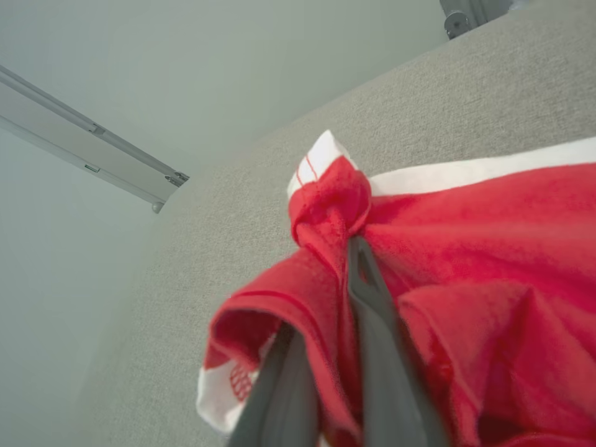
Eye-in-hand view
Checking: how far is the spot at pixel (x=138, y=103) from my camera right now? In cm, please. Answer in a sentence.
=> The camera sees the spot at pixel (x=138, y=103) at a depth of 69.8 cm.
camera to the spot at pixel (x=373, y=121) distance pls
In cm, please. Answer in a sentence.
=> The range from the camera to the spot at pixel (x=373, y=121) is 23.5 cm.
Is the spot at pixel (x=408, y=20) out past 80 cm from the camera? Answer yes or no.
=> no
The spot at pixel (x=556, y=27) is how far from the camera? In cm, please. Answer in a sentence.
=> Measured from the camera, the spot at pixel (x=556, y=27) is 15.7 cm away.
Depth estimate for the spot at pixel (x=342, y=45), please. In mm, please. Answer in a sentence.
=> In this image, the depth of the spot at pixel (x=342, y=45) is roughly 534 mm.
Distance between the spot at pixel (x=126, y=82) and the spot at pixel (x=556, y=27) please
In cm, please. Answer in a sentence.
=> Taking depth into account, the spot at pixel (x=126, y=82) and the spot at pixel (x=556, y=27) are 72.7 cm apart.
